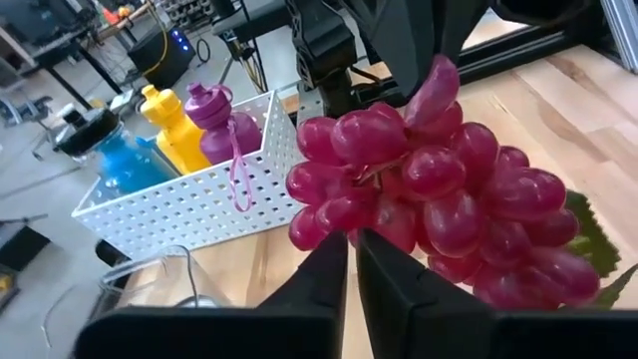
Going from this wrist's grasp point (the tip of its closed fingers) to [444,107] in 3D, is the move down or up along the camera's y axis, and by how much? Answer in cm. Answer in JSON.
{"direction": "up", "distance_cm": 4.2}

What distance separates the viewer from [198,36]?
443.3 centimetres

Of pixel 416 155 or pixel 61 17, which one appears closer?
pixel 416 155

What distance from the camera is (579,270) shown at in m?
0.089

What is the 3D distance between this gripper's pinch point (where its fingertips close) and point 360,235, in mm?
12

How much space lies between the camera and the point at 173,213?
41.5cm

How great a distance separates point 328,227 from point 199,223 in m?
0.362

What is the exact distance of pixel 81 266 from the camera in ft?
7.035

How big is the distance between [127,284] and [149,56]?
4.347 metres

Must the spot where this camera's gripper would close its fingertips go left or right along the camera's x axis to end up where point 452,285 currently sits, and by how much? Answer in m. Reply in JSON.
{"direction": "right", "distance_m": 0.017}

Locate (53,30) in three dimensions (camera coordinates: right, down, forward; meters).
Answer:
(-2.927, -1.656, 3.482)

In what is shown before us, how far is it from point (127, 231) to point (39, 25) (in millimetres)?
4383

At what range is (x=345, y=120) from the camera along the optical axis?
10.4 centimetres

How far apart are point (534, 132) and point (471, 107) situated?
0.321ft

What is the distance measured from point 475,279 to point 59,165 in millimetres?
4798

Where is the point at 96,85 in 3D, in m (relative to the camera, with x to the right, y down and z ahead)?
(-3.094, -1.332, 4.378)

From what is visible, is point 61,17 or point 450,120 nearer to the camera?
point 450,120

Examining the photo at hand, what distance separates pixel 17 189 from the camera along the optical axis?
11.856 ft

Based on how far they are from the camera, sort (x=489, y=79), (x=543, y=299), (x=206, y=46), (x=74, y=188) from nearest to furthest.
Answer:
(x=543, y=299) → (x=489, y=79) → (x=74, y=188) → (x=206, y=46)

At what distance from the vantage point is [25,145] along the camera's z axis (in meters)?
4.589

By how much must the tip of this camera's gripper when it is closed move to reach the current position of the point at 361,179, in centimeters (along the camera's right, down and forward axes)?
(0.3, -2.0, 0.0)

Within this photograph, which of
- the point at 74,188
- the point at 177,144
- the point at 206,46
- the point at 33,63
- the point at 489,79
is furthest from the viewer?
the point at 206,46

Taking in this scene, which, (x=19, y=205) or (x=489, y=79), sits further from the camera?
(x=19, y=205)

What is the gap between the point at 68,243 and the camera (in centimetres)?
241.9

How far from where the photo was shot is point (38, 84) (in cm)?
426.2

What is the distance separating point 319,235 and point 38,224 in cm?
371.4

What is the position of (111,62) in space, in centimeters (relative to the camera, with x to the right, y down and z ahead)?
(-285.2, -162.5, 432.4)
